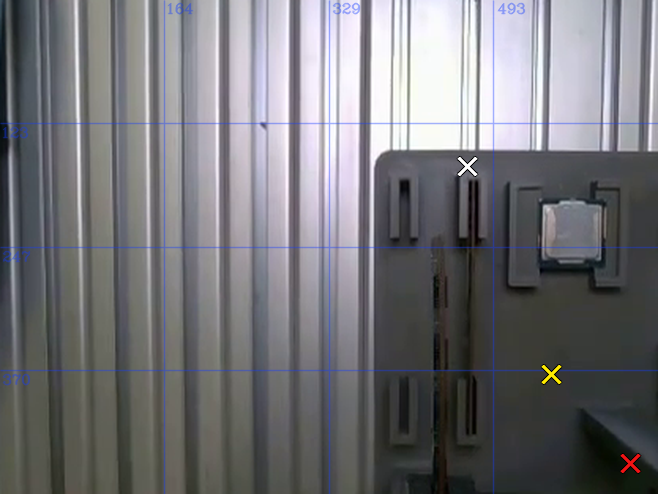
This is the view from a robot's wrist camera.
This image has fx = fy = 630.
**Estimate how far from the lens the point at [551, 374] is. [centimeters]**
33.2 cm.

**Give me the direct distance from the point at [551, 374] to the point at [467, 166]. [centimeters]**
12.4 cm.

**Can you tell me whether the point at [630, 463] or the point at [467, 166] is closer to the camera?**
The point at [630, 463].

